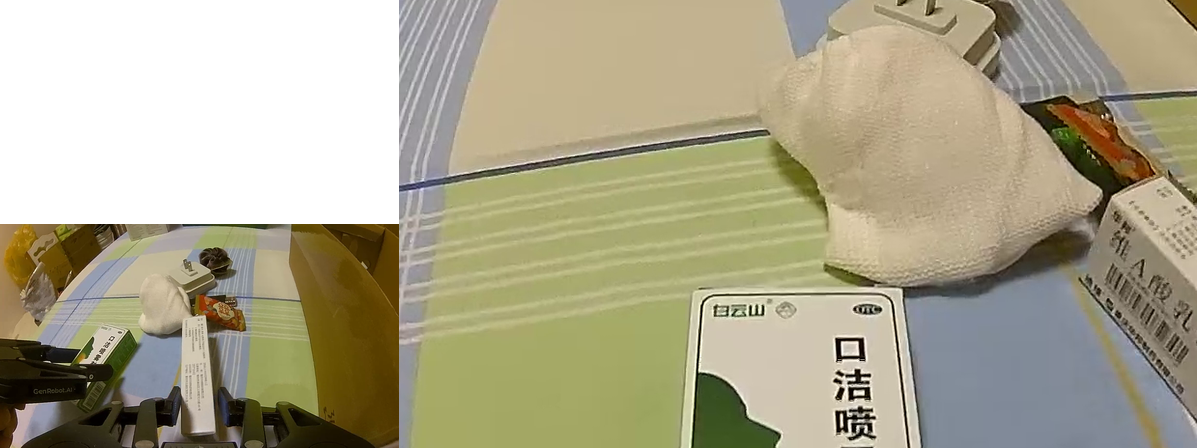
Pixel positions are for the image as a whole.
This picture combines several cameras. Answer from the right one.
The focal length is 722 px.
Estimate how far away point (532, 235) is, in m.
0.234
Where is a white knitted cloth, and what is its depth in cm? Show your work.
Location: (924, 170)
Edges: (873, 27), (985, 276)
Span in pixels = √((985 - 873)² + (276 - 27)²) = 273 px
Physical span ≈ 8.3 cm
Depth = focal length · physical span / span in pixels = 722 · 8.3 / 273 = 22.0 cm
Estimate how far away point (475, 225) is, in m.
0.237
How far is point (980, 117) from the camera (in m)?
0.205
